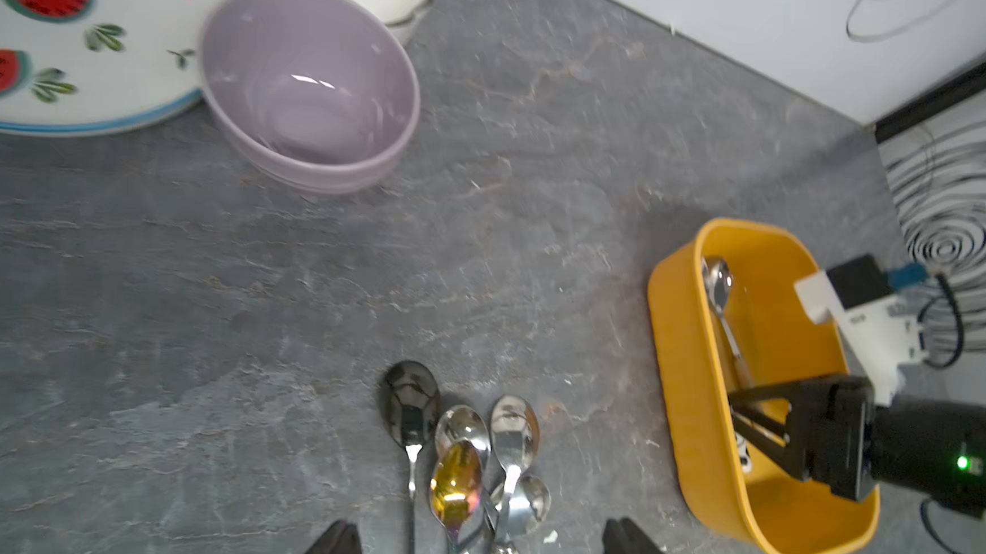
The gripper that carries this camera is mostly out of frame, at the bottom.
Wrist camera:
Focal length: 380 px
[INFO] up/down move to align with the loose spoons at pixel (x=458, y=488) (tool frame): Down 10 cm.
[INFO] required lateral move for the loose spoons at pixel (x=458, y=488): Left.
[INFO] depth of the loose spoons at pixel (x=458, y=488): 23 cm.
